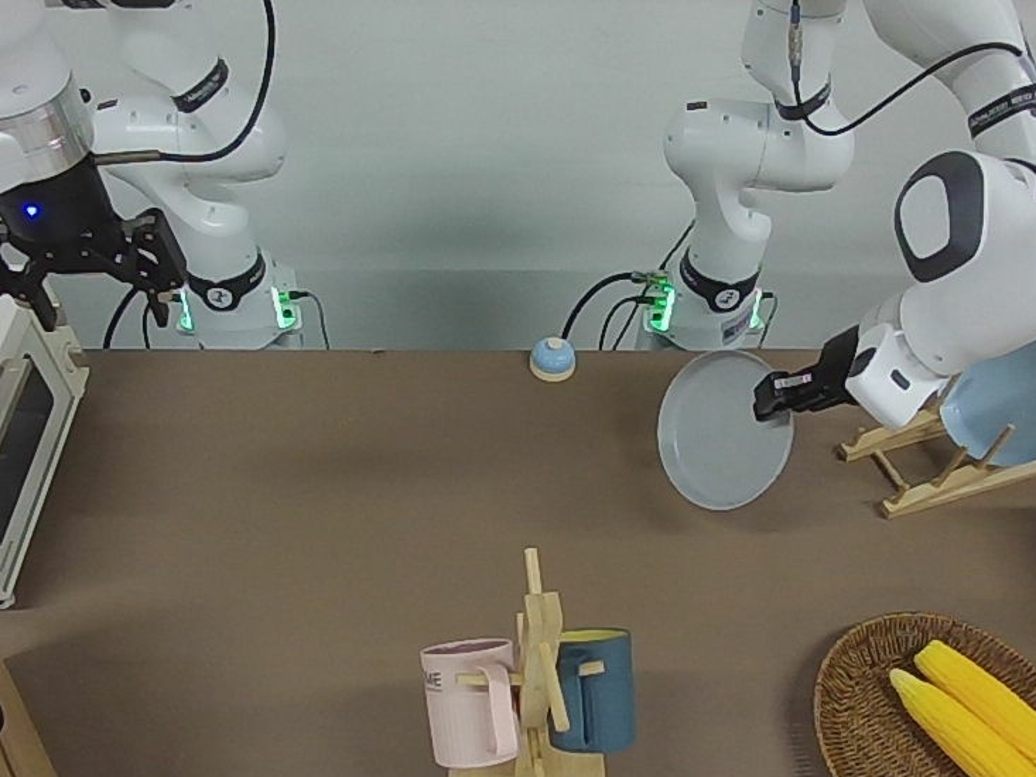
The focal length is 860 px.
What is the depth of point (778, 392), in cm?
87.9
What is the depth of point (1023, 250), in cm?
67.6
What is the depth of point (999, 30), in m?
0.771
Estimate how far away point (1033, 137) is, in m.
0.784
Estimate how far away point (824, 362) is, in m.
0.855
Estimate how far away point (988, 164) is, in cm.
71.4
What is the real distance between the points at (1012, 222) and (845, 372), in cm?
18.8
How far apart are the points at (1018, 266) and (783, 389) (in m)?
0.244
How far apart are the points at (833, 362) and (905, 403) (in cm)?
9.0
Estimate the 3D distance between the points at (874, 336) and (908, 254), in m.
0.074
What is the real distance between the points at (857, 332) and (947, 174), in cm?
15.8
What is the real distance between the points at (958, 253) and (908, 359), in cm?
9.9
